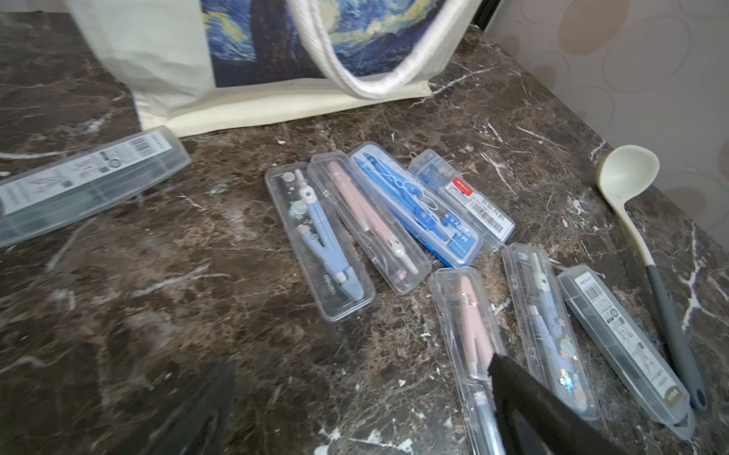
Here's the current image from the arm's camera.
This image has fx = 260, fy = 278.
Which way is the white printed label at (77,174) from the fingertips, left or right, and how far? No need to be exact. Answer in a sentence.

Relative to the jaws, the side-to-side position of the white printed label at (77,174) is 208 millimetres left.

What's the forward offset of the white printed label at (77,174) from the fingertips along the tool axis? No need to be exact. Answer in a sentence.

The forward distance from the fingertips along the gripper's axis to the white printed label at (77,174) is 120 millimetres.

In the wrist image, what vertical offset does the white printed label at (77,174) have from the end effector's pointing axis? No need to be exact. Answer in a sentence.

The TCP, moving up or down in the tool frame to center on the white printed label at (77,174), needs to go 36 millimetres up.

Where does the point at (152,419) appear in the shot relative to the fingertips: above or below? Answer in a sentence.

In the shot, the point at (152,419) is below the fingertips.

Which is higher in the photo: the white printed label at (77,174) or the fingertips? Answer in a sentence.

In the photo, the white printed label at (77,174) appears higher than the fingertips.

